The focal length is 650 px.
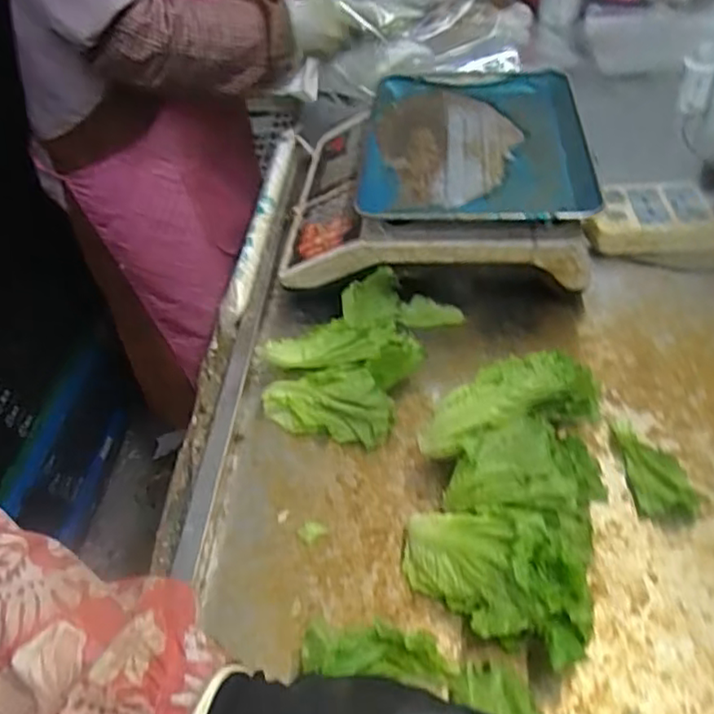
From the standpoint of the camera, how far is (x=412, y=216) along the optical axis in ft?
2.085

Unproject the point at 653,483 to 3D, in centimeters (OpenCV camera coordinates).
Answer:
(22.8, 9.8, 50.3)

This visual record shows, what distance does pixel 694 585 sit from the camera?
0.460 m

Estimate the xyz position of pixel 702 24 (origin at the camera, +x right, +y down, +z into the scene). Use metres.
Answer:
(0.618, -0.594, 1.169)

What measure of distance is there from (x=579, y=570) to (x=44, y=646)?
30.5cm

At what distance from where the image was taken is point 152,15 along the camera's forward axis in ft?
2.445

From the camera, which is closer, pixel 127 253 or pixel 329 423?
pixel 329 423

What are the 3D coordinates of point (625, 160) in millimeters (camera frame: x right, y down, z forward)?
(502, -368, 1222)

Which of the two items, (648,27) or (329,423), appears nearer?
(329,423)

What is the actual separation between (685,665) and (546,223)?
381mm

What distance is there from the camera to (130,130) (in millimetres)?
878

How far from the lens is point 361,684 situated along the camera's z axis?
32.6cm

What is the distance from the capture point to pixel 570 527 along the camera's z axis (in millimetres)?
466

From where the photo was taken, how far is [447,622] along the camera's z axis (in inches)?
17.90

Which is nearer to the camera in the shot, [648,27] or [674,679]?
[674,679]

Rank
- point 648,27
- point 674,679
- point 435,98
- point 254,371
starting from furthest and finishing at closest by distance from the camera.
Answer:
point 648,27 > point 435,98 > point 254,371 > point 674,679

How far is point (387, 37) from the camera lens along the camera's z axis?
0.936 meters

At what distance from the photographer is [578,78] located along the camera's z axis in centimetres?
112.0

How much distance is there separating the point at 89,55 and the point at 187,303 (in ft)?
1.256

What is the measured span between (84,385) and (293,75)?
0.883 meters

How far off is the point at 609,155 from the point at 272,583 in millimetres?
1054

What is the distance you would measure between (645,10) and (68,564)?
1314 mm

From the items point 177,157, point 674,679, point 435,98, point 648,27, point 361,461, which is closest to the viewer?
point 674,679
